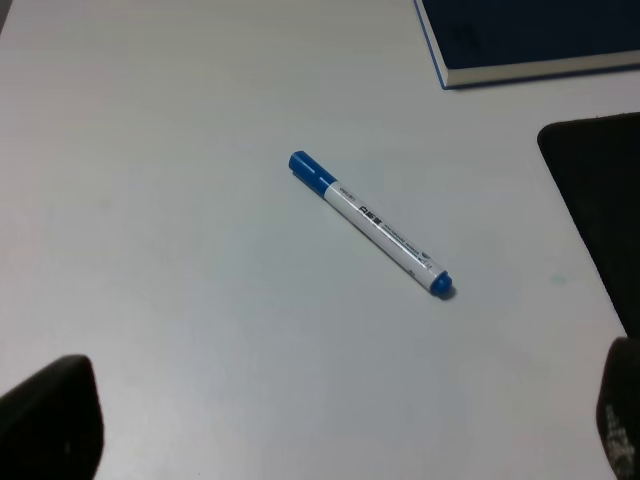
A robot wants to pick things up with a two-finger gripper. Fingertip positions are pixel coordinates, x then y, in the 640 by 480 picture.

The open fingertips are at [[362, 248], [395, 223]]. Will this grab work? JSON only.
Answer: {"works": true}

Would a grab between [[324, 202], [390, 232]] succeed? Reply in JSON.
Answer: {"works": false, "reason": "too_narrow"}

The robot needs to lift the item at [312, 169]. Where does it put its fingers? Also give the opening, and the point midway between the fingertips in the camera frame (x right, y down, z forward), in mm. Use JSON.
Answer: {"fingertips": [[346, 239], [384, 209]], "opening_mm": 35, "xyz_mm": [26, -13, 395]}

